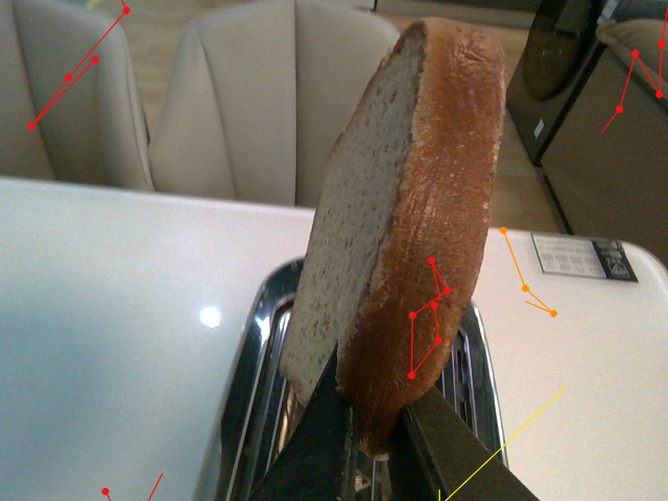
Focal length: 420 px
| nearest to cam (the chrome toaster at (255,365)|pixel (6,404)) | The chrome toaster at (255,365). |
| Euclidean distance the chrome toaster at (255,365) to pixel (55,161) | 706 millimetres. |
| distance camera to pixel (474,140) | 74 millimetres. |
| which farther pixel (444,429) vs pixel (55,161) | Pixel (55,161). |
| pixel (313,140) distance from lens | 751 millimetres. |
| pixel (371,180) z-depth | 96 millimetres. |
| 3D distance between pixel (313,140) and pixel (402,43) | 672 millimetres. |
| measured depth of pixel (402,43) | 100 millimetres. |
